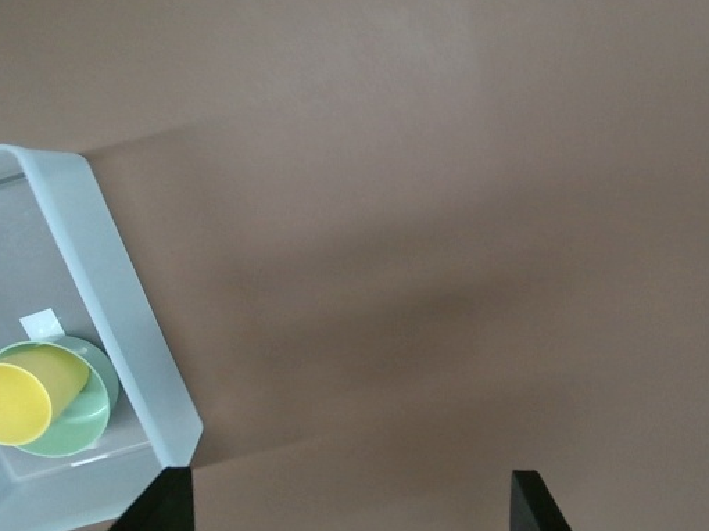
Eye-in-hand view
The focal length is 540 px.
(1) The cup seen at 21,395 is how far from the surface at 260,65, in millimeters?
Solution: Straight line: 354 mm.
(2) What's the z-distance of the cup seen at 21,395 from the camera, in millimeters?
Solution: I'd say 481 mm.
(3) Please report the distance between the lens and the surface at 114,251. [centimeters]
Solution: The camera is 50.1 cm from the surface at 114,251.
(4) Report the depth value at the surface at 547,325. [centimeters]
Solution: The camera is 52.5 cm from the surface at 547,325.
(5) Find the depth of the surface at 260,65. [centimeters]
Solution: Estimated at 47.5 cm.
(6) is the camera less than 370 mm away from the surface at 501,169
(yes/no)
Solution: No.
